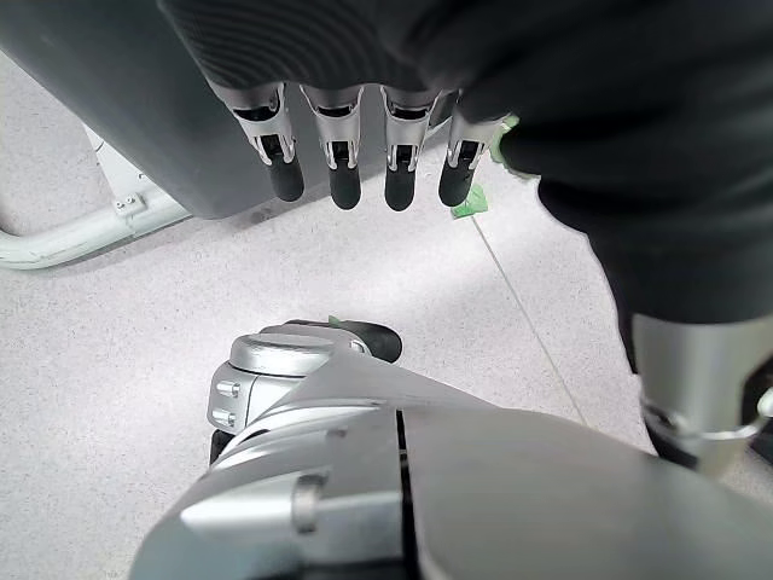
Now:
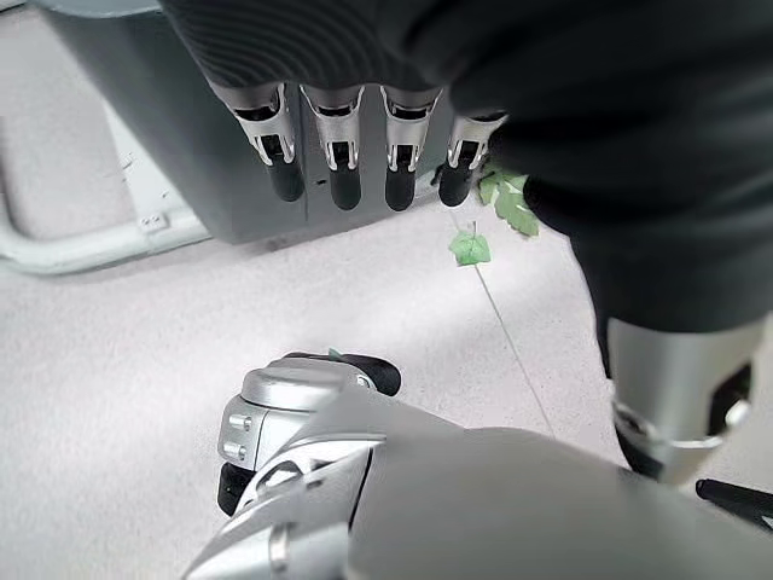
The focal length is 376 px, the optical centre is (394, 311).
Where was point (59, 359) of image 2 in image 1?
[63, 351]
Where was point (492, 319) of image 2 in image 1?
[492, 271]
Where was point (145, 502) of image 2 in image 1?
[165, 478]
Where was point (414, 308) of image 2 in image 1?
[410, 267]
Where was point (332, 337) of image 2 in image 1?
[328, 305]
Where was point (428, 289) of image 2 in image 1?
[422, 246]
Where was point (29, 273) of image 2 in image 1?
[20, 270]
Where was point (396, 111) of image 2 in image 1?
on the gripper
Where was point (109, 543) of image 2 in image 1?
[136, 519]
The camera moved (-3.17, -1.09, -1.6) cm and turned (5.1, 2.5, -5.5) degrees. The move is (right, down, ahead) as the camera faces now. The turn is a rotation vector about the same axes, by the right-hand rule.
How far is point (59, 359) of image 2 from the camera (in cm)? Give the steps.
Match in image 1: (63, 351)
Lens distortion: small
With the camera's turn undone = (63, 351) rotated by (-5.1, -2.5, 5.5) degrees = (25, 353)
Shift in x = 25 - 59 = -34 px
Pixels from centre = 25 - 394 = -369 px
Depth = (focal length × move right - pixels from centre × move ahead) / shift = (376 × (-3.17) - (-369) × (-1.6)) / (-34) = (-1191.92 - 590.4) / (-34) = -1782.32 / (-34) = 52.4 cm
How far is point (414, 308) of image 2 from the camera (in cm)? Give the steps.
Match in image 1: (410, 267)
Lens distortion: small
With the camera's turn undone = (410, 267) rotated by (-5.1, -2.5, 5.5) degrees = (396, 302)
Shift in x = 396 - 414 = -18 px
Pixels from centre = 396 - 394 = 2 px
Depth = (focal length × move right - pixels from centre × move ahead) / shift = (376 × (-3.17) - 2 × (-1.6)) / (-18) = (-1191.92 - (-3.2)) / (-18) = -1188.72 / (-18) = 66.0 cm
